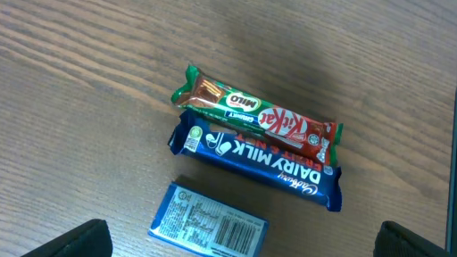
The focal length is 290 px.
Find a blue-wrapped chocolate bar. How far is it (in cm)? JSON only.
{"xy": [207, 142], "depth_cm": 22.1}
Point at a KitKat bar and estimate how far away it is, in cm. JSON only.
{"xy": [306, 136], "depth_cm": 23.1}
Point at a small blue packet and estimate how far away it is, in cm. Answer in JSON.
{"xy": [197, 223], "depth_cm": 19.9}
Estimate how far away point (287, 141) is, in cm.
23.2
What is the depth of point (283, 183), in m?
0.226
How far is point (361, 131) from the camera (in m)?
0.264
